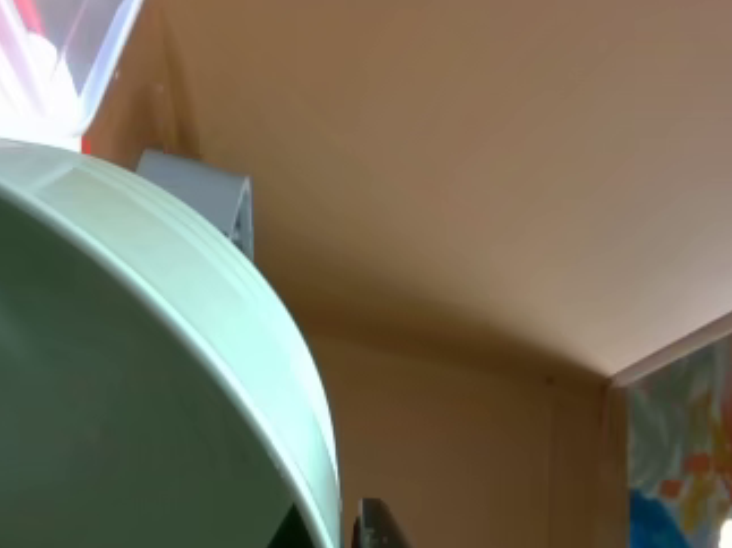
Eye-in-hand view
[request] What's the distance from my viewpoint to the spot at column 522, row 211?
[1] 85.6 cm [2] 175.6 cm [3] 122.6 cm
[reply] [1] 85.6 cm
[request] What distance separates the spot at column 431, row 238 from the camera?
[1] 338.7 cm [2] 178.7 cm [3] 94.3 cm
[reply] [3] 94.3 cm
[request] Give an estimate of the distance between the spot at column 431, row 238 and the spot at column 522, row 211.
[1] 2.1 cm [2] 13.3 cm [3] 7.2 cm [4] 3.9 cm
[reply] [2] 13.3 cm
[request] Tell me how far into the scene the spot at column 678, row 195 sits, measured from the camera.
[1] 77.8 cm [2] 43.3 cm
[reply] [1] 77.8 cm
[request] From the camera's point of view, how much farther is the spot at column 565, row 118 than the spot at column 100, row 336?
[1] 227.8 cm [2] 58.2 cm [3] 115.2 cm [4] 29.4 cm
[reply] [2] 58.2 cm
[request] How far does the spot at column 202, row 73 lie from the point of view of this shot?
[1] 72.3 cm [2] 150.4 cm [3] 651.2 cm [4] 313.0 cm
[reply] [1] 72.3 cm
[request] Please report the distance between the lens and the spot at column 685, row 270.
[1] 48.3 cm [2] 25.5 cm [3] 91.5 cm [4] 173.6 cm
[reply] [3] 91.5 cm
